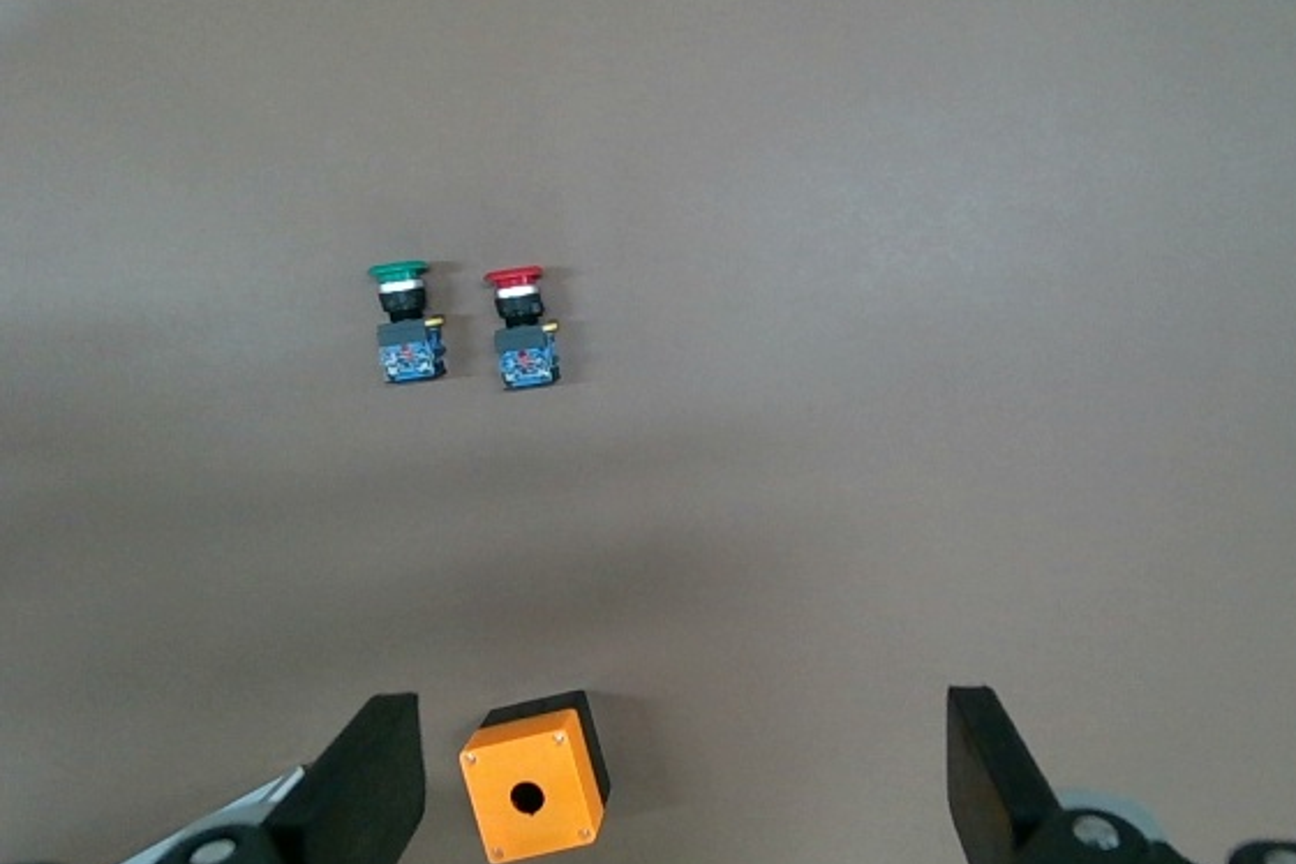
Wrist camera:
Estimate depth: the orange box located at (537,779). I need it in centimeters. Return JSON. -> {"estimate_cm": 56.7}
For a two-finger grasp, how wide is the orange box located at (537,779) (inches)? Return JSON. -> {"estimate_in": 3.4}
